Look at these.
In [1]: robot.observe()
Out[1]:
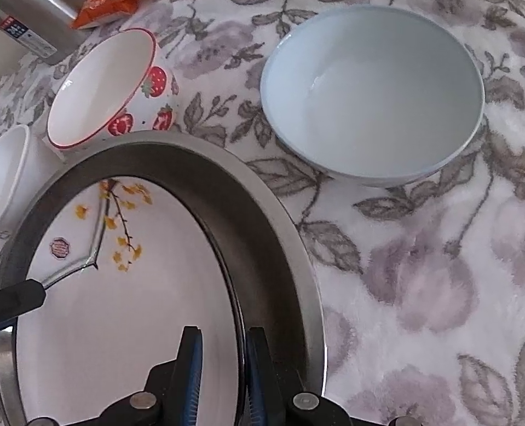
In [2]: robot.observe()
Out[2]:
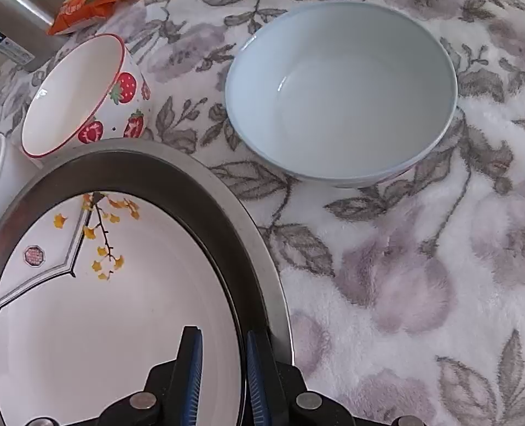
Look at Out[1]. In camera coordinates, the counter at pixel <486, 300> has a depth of 14.4 centimeters.
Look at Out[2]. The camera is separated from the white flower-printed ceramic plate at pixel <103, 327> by 16.8 centimeters.
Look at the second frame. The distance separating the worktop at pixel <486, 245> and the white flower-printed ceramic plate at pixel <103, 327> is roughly 21.7 centimeters.
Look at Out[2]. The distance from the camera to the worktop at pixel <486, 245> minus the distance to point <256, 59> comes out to -2.6 centimeters.
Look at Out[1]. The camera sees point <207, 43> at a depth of 27.7 centimeters.
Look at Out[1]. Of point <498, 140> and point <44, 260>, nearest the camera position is point <498, 140>.
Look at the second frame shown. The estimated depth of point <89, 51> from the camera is 23.5 centimeters.
